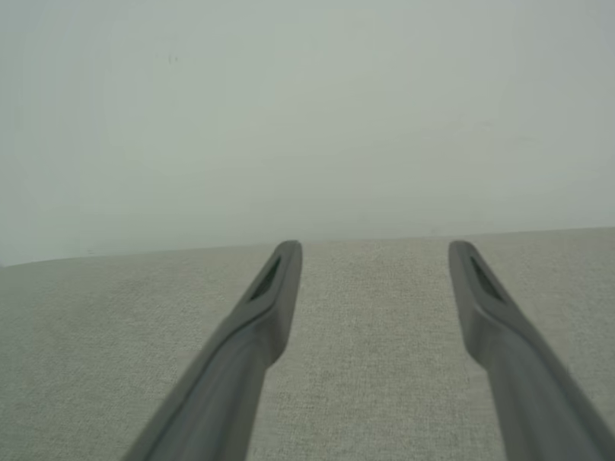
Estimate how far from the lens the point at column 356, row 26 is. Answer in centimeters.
roughly 54.8 cm
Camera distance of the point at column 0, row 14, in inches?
roughly 27.4 in
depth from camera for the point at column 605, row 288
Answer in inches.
roughly 11.8 in
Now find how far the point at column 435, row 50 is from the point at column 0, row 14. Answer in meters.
roughly 0.736 m
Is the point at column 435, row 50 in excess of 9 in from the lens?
yes
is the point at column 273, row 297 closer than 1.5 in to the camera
no
